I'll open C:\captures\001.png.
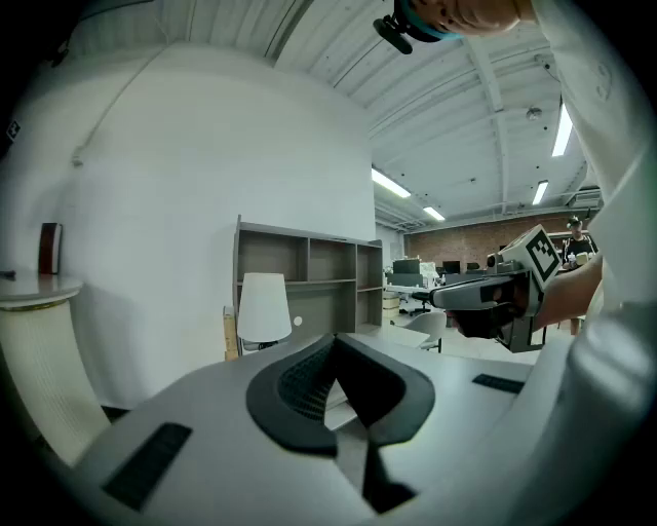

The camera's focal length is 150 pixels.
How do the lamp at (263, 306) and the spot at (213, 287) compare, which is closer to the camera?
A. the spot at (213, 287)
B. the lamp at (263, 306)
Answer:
B
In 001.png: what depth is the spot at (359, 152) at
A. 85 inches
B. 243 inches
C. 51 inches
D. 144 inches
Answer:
C
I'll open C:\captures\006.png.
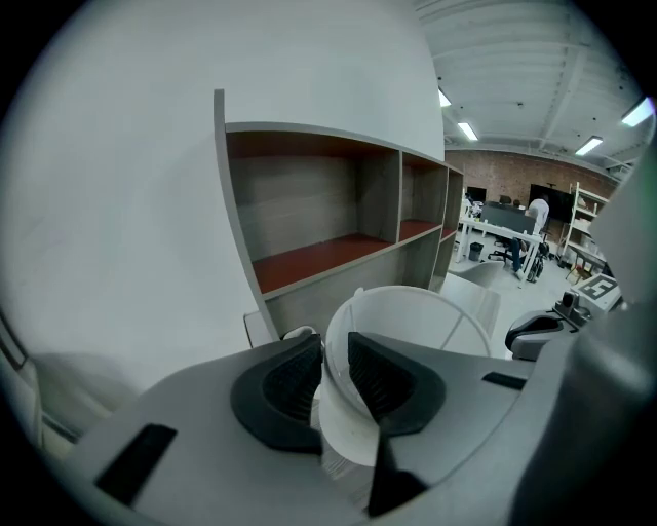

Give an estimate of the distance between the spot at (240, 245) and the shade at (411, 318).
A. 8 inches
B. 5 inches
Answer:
A
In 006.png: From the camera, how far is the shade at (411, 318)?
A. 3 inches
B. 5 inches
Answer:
B
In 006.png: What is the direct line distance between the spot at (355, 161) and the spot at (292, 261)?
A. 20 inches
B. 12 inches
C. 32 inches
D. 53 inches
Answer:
B
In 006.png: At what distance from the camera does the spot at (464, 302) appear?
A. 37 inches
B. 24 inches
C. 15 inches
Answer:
B
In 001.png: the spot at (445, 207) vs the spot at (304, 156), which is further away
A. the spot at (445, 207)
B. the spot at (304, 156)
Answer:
A
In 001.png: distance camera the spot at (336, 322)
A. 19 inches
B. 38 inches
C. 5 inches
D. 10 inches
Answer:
B
